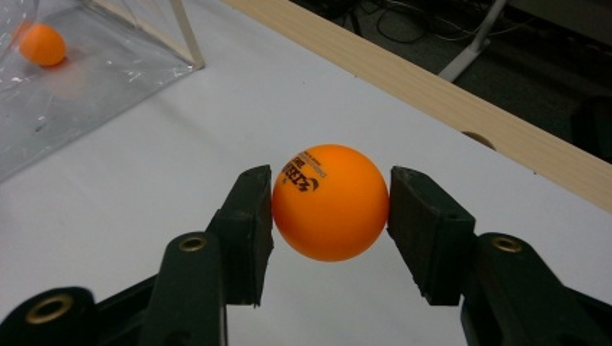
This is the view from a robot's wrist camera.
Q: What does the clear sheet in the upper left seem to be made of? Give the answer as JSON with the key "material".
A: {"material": "plastic"}
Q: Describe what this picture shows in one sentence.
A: A black two-fingered gripper holds an orange ball above a white surface, with another orange ball near clear plastic in the upper left and a wooden edge along the upper right.
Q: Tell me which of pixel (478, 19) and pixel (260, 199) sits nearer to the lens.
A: pixel (260, 199)
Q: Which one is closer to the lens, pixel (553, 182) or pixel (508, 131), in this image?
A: pixel (553, 182)
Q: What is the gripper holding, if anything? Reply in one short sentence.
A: The gripper is holding an orange ball with dark printing on it.
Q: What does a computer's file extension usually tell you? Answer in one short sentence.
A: It usually tells you what type of file it is.
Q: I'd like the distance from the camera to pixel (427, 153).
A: approx. 293mm
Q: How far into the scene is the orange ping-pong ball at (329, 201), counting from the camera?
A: approx. 83mm
